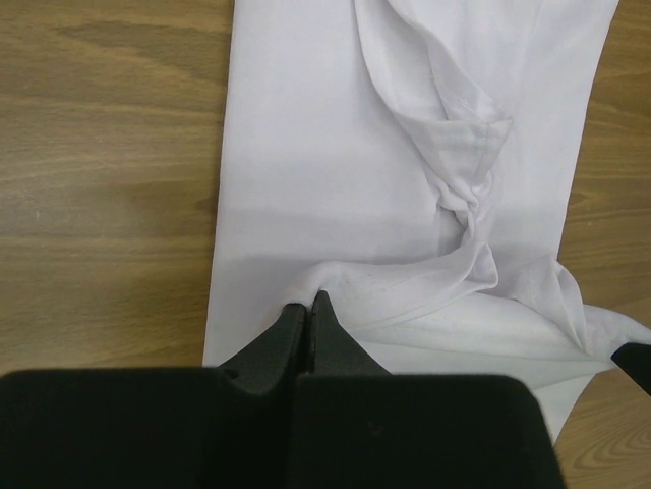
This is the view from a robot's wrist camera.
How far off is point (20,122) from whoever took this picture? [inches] 6.3 in
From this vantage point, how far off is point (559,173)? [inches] 10.4 in
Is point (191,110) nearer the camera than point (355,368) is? No
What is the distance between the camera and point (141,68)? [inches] 6.8 in
